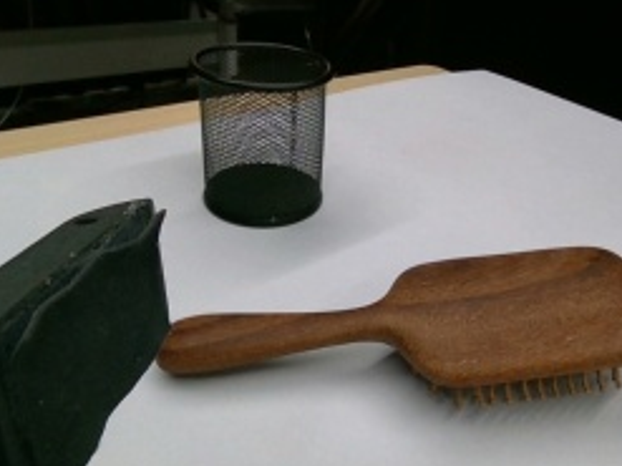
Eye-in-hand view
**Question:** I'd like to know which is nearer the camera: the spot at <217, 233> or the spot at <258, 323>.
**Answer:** spot at <258, 323>

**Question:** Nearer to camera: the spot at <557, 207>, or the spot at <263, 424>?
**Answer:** spot at <263, 424>

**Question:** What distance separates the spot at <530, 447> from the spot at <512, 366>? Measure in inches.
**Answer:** 1.6

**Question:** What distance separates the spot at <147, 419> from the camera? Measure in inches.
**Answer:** 9.5

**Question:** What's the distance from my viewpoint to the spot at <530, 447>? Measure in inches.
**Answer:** 9.1

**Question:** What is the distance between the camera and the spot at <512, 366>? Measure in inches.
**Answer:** 8.8

